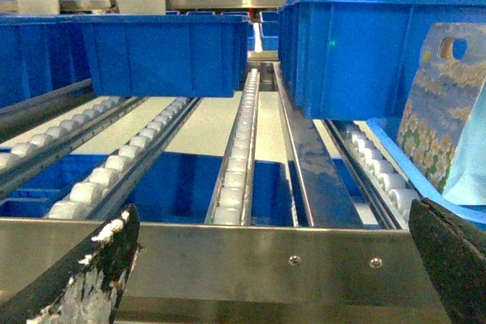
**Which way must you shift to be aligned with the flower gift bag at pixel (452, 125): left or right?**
right

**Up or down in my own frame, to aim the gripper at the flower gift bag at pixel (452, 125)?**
down

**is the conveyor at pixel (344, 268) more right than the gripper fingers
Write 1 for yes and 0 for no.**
1

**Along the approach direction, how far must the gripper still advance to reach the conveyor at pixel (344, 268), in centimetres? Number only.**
7.7

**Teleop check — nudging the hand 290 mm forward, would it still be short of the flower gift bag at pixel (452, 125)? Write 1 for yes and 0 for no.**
0

